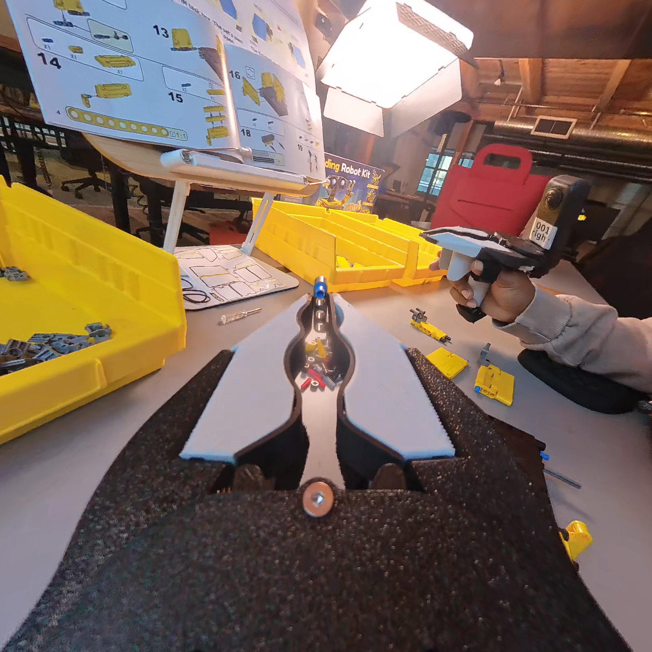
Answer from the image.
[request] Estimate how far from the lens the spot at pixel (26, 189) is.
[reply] 27.8 cm
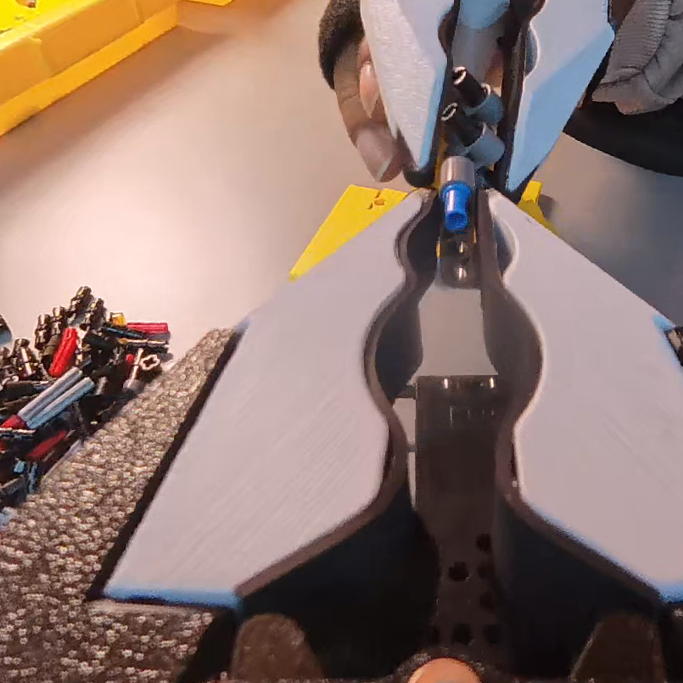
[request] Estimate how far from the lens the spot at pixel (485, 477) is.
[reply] 21.2 cm
